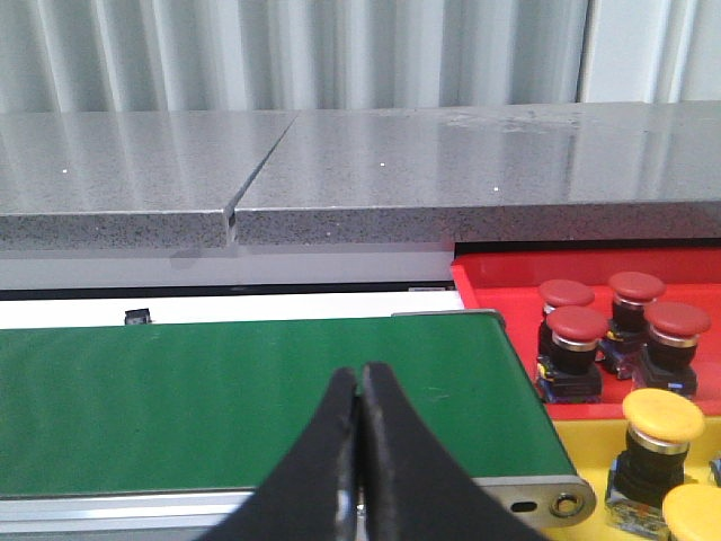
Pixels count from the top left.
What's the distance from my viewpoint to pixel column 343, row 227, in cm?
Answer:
54
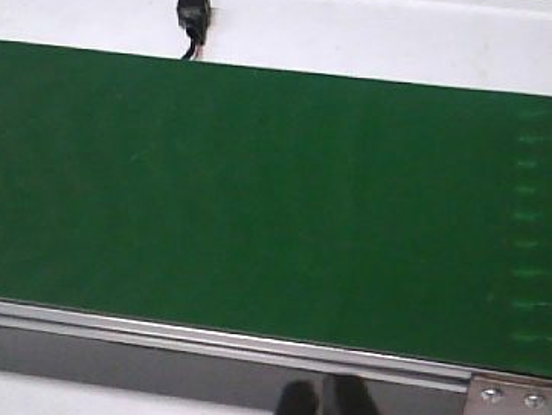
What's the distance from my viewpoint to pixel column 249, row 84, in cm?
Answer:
37
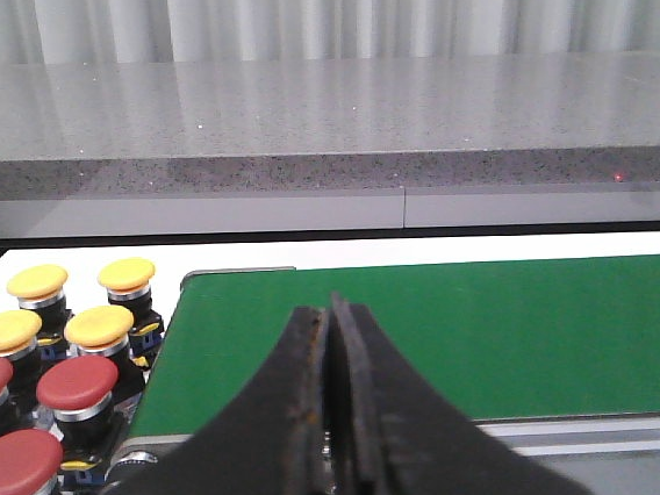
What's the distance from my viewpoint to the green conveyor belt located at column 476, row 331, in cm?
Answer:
33
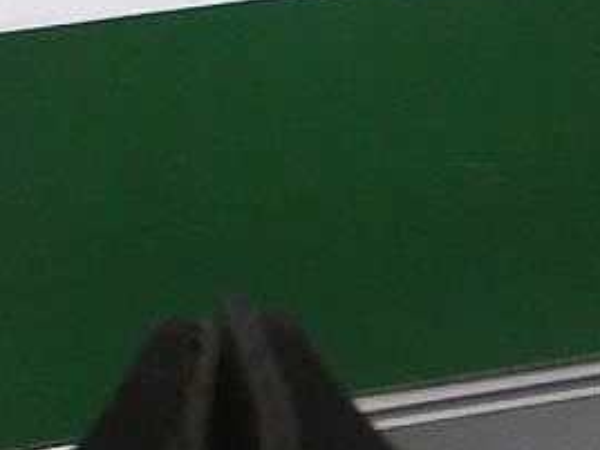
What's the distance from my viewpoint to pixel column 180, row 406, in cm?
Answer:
10
